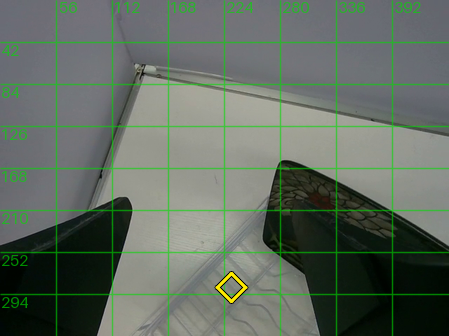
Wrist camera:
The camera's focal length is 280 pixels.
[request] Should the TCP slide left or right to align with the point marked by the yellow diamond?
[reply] Right.
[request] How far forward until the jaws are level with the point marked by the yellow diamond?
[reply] About 5.6 centimetres.
